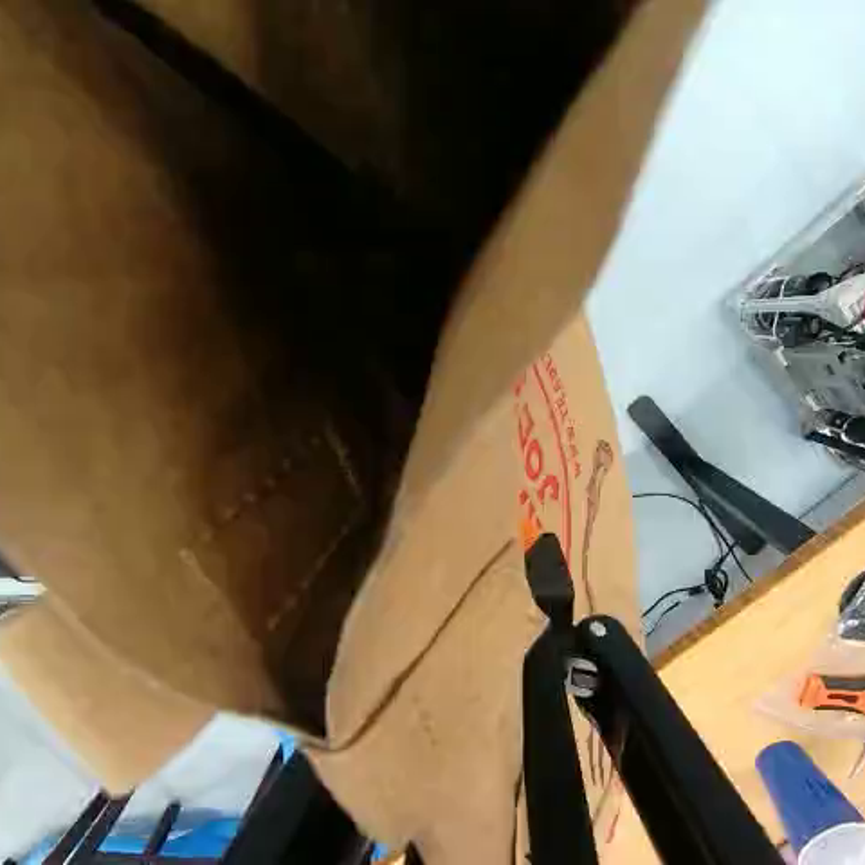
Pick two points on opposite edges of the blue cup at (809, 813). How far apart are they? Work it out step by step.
Real span ~ 7.3 cm
Opposite edges: (788, 834), (836, 788)
Apparent span = sqrt((836 - 788)**2 + (834 - 788)**2) = 66 px
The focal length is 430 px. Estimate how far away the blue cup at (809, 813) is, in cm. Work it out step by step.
Distance from the camera = focal length * real span / apparent span = 430 * 7.3 / 66 = 47.6 cm
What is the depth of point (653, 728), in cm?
9.7
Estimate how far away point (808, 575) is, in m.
0.462
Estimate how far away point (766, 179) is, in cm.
92.2
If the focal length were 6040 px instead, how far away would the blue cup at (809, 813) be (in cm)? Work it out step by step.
Distance from the camera = focal length * real span / apparent span = 6040 * 7.3 / 66 = 668.1 cm
